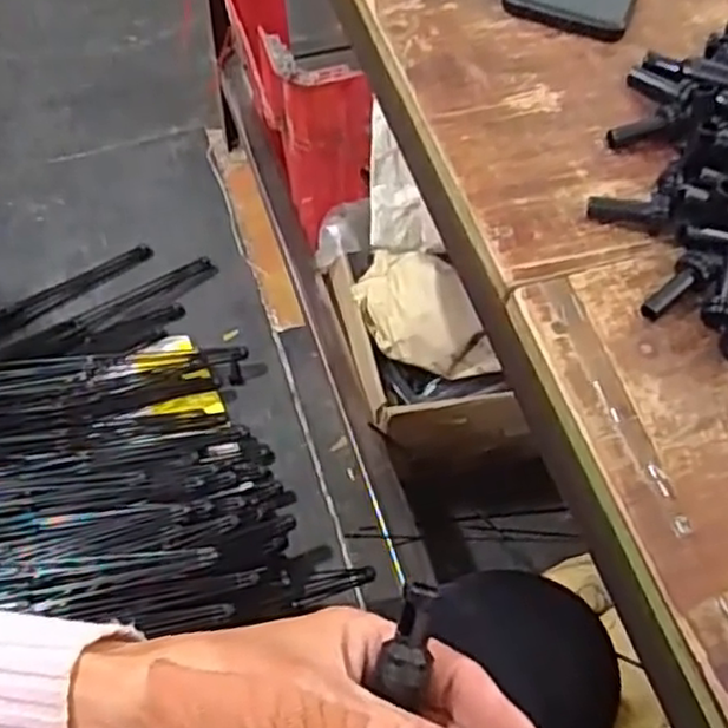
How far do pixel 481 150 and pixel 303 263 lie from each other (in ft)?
2.283

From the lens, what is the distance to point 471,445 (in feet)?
3.499

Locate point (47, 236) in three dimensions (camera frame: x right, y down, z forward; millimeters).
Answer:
(-504, -202, 1318)

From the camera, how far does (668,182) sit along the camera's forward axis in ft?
1.382

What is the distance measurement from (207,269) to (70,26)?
63.9 cm

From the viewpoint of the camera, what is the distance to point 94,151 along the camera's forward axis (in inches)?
54.52

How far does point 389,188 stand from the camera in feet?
2.637

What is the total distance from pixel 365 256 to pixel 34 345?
513 mm

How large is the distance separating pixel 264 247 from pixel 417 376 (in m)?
0.435

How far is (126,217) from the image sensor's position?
52.79 inches

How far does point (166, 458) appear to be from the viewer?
43.03 inches

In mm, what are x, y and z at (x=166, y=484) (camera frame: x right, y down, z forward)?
(-259, 158, 1079)

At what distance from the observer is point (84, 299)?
1244 millimetres

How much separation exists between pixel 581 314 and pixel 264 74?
24.81 inches

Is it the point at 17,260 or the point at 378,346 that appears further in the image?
the point at 17,260

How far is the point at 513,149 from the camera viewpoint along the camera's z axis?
448 mm

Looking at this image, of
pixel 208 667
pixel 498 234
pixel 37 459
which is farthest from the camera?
pixel 37 459

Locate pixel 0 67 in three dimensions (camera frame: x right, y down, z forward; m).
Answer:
(-0.653, -0.531, 1.495)

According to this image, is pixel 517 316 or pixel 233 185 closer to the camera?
pixel 517 316

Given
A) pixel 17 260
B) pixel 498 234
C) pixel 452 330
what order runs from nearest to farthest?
pixel 498 234 < pixel 452 330 < pixel 17 260

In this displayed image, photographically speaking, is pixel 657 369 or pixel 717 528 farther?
pixel 657 369

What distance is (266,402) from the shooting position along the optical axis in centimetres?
119.4

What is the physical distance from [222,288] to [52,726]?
104.5 cm
